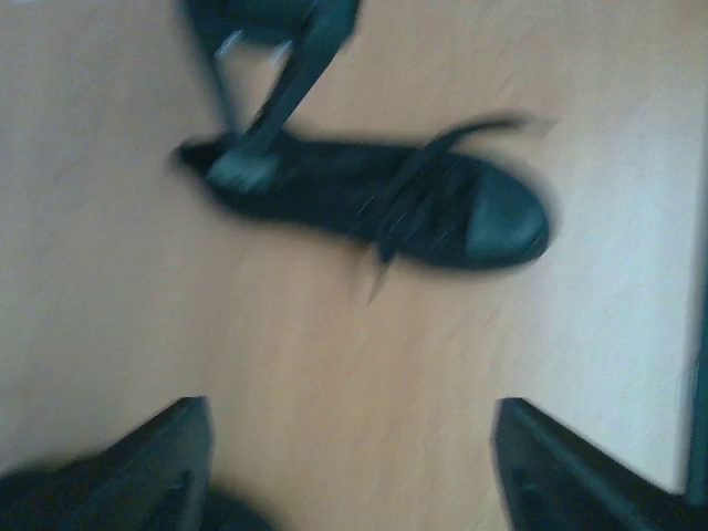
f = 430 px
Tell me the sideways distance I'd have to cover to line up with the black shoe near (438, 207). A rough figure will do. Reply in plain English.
About 0.05 m to the right.

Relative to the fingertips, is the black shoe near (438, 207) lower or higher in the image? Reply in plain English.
In the image, the black shoe near (438, 207) appears higher than the fingertips.

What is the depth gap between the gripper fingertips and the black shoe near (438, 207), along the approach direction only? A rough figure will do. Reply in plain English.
Approximately 0.19 m.

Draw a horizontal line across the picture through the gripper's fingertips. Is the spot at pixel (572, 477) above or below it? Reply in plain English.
The spot at pixel (572, 477) appears below the gripper's fingertips in the picture.

